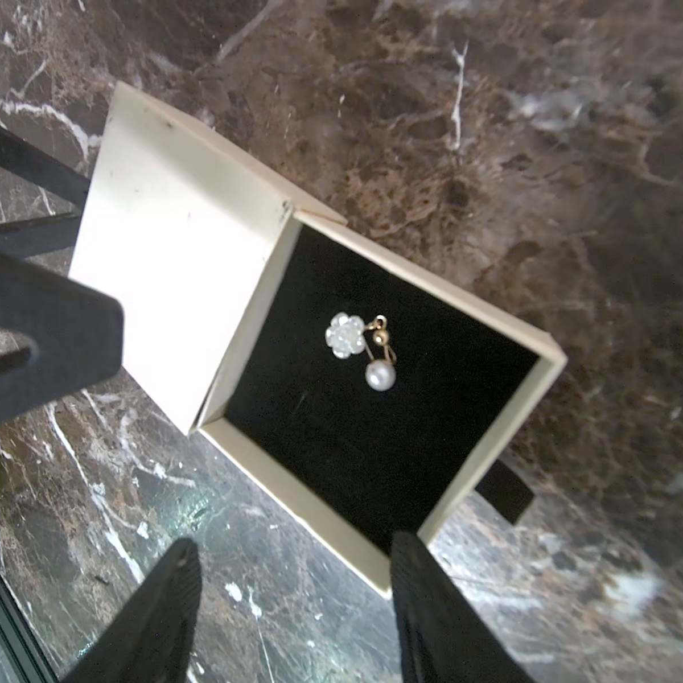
What lateral offset do the fingertips have to make up to be aligned with the pearl earring located at (344, 335) in mm? Answer: 13 right
Estimate how much forward motion is left before the fingertips come level with the pearl earring located at (344, 335). [mm] Leave out the unit. Answer: 36
Along the gripper frame's vertical axis, how far is the pearl earring located at (344, 335) from where the gripper points in mm? Answer: 40 up
